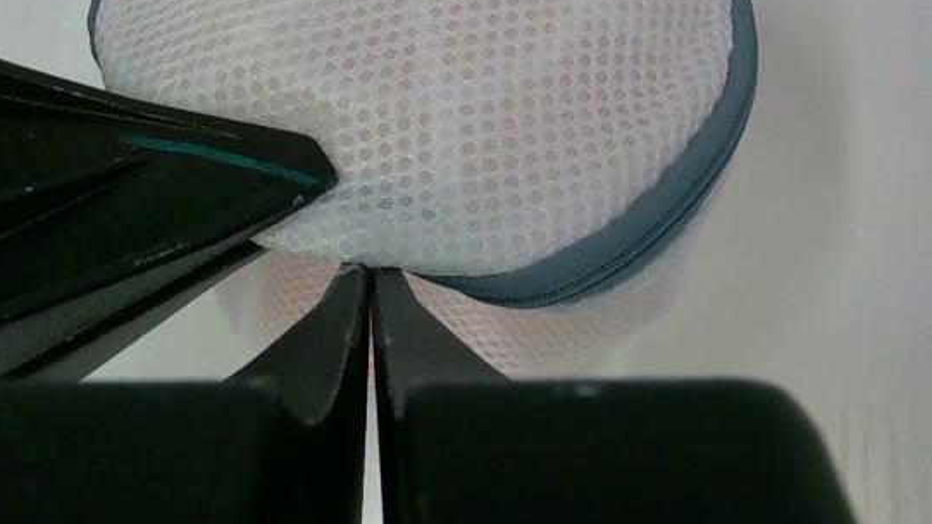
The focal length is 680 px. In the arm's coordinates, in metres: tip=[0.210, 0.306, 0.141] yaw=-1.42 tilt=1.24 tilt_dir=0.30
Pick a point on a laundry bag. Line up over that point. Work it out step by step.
Laundry bag: pixel (502, 21)
Where the gripper would land: (500, 323)
Gap right in the picture: about 0.036 m
Gap up in the picture: about 0.048 m
Picture right, in the arm's axes = (cos(yaw), sin(yaw)) = (cos(-1.42), sin(-1.42)) = (0.150, -0.989)
Picture up, in the arm's axes = (-sin(yaw), cos(yaw)) = (0.989, 0.150)
Move = gap right * picture right + gap up * picture up = 0.036 * (0.150, -0.989) + 0.048 * (0.989, 0.150) = (0.053, -0.028) m
Target = tip + move = (0.210, 0.306) + (0.053, -0.028) = (0.263, 0.278) m
Length of the move = sqrt(0.053^2 + (-0.028)^2) = 0.060 m
Lined up to begin with (within 0.02 m)? 0.060 >= 0.02, so no
